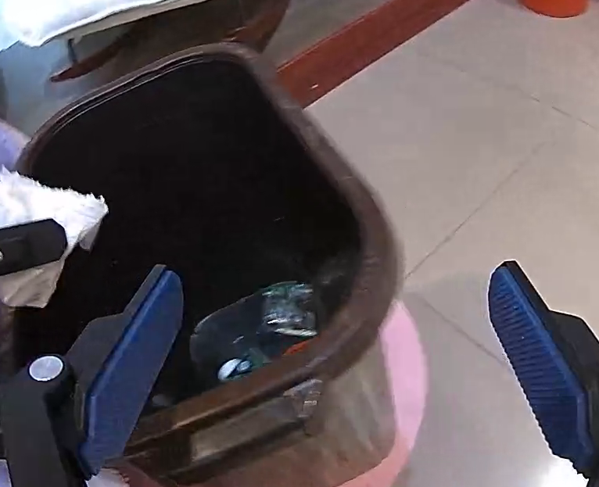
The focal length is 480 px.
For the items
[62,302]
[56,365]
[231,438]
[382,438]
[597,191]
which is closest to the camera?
[56,365]

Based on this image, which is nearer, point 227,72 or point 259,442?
point 259,442

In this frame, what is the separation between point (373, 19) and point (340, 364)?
1.259 m

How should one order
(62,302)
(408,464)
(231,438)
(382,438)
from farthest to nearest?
(408,464) → (382,438) → (62,302) → (231,438)

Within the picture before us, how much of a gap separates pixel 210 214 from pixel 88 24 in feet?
3.075

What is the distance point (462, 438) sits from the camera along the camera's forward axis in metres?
0.681

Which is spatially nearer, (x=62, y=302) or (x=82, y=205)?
(x=82, y=205)

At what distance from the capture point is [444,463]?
668 mm

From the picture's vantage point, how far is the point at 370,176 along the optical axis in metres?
1.049

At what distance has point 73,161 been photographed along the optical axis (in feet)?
1.213

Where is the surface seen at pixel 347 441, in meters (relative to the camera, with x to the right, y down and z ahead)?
(0.030, 0.136, 0.308)

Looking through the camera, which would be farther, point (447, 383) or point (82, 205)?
point (447, 383)

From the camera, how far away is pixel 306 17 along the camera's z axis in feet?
4.247

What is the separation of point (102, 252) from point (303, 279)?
22.6cm

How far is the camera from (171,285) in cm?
11.5

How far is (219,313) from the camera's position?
0.569m

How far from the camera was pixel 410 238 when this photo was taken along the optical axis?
92.9 cm

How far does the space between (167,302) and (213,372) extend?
17.14 inches

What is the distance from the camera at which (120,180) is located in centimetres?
40.6

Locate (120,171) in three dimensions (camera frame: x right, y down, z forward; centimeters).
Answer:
(-15.9, -5.8, 40.2)

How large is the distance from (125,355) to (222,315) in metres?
0.482

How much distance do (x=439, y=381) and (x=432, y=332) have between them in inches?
3.64

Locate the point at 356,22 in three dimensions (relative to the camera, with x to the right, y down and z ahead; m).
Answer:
(0.154, -0.600, 1.210)
